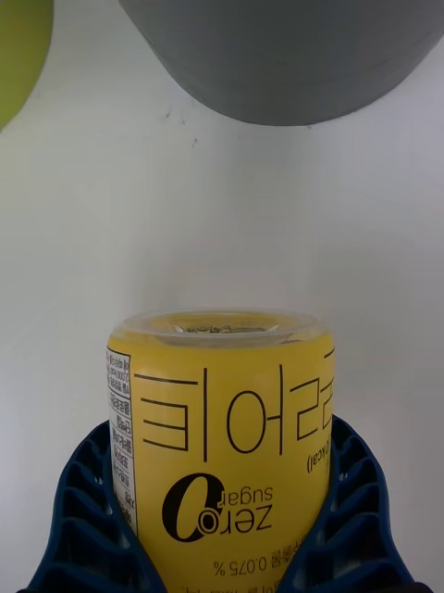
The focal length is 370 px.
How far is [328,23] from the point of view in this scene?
103 mm

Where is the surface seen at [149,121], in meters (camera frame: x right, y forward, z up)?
(-0.036, 0.190, 0.093)

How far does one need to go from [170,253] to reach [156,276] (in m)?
0.014

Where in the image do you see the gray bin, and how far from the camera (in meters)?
(277,56), 0.119 meters

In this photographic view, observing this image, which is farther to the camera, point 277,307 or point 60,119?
point 60,119

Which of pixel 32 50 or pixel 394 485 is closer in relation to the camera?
pixel 394 485

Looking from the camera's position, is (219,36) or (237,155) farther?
(237,155)

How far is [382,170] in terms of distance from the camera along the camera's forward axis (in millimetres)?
169

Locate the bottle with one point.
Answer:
(223, 436)

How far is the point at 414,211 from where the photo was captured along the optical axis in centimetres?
16.6

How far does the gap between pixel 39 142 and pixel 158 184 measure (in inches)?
2.99

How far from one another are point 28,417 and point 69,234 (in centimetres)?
10.2

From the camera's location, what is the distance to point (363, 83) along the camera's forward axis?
14.5 cm

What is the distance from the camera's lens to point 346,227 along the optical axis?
17.1 cm

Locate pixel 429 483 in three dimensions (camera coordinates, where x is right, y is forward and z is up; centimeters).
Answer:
(9.5, 16.2, -8.3)

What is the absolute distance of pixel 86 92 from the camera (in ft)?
0.645

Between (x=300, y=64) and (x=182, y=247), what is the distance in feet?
0.309

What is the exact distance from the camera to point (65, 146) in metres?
0.198

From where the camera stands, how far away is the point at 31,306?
199mm
